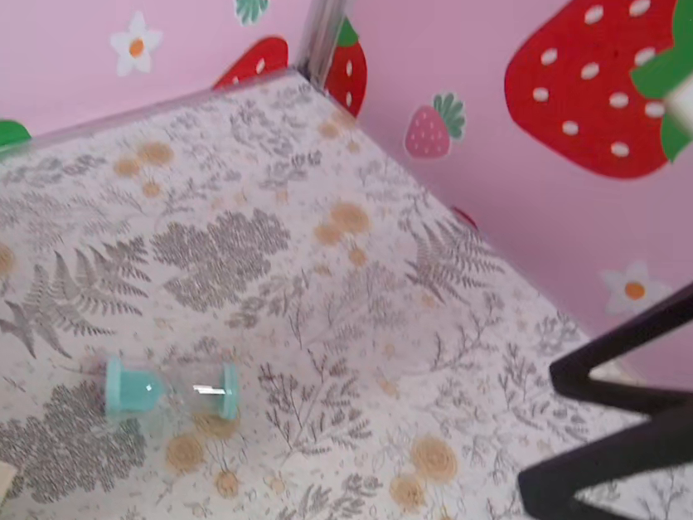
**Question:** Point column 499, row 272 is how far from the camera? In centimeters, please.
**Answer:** Around 62.2 cm

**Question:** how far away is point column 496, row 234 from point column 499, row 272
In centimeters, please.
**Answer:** Around 8.9 cm

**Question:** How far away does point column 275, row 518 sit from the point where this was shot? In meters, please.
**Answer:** Around 0.374 m

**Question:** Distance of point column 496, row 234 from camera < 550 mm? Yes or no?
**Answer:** No

